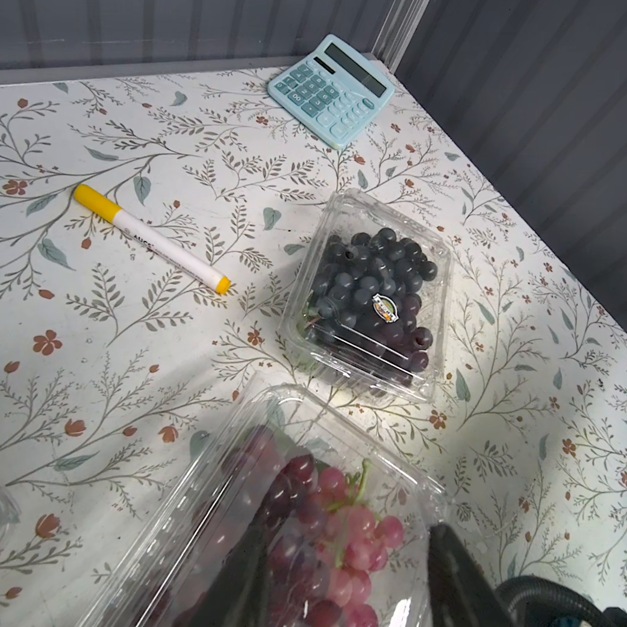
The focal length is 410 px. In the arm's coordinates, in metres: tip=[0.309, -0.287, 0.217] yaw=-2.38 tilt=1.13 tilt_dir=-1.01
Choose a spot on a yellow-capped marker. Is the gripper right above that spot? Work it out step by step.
Yellow-capped marker: pixel (86, 194)
Where the gripper would land: (215, 593)
Offset right in the picture ≈ -0.151 m
Offset up in the picture ≈ 0.252 m
Picture right, in the arm's axes = (cos(yaw), sin(yaw)) = (cos(-2.38), sin(-2.38)) = (-0.724, -0.690)
Picture up, in the arm's axes = (-sin(yaw), cos(yaw)) = (0.690, -0.724)
Move = offset right × picture right + offset up × picture up = -0.151 × (-0.724, -0.690) + 0.252 × (0.690, -0.724) = (0.283, -0.078) m
Goal = tip + move = (0.309, -0.287) + (0.283, -0.078) = (0.592, -0.365) m
Distance to move = √(0.283² + (-0.078)²) = 0.294 m
Lined up (within 0.02 m)? 0.294 ≥ 0.02, so no
